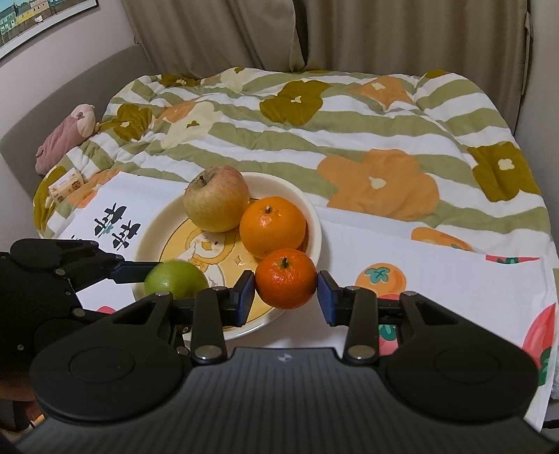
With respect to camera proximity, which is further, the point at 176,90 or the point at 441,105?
the point at 176,90

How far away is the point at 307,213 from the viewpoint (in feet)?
0.82

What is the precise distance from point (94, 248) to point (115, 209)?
249mm

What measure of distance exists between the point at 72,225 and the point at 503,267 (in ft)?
2.13

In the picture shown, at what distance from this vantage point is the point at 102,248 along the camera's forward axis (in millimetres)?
315

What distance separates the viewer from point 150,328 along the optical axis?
0.207 ft

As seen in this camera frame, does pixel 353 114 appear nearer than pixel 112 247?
No

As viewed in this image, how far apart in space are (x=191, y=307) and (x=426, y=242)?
0.789ft

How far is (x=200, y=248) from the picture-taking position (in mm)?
278

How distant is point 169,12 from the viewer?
1061 millimetres

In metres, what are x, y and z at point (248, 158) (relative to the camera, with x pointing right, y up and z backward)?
(-0.098, 0.161, -0.725)

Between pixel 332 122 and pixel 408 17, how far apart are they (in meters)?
0.68

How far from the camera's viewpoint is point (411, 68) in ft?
3.06

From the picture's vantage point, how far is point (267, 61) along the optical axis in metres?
1.10

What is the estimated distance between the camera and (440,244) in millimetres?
239

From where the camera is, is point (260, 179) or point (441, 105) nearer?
point (260, 179)

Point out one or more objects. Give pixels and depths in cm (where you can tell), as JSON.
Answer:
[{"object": "pink soft toy", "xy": [66, 136], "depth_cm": 83.0}, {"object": "small mandarin", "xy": [285, 283], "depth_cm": 13.0}, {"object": "grey headboard", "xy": [31, 115]}, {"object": "green-striped floral quilt", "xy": [349, 133], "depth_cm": 66.4}, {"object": "small printed box", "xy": [66, 183], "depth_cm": 74.5}]

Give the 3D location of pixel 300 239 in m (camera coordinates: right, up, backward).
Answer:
(0.016, -0.022, -0.231)
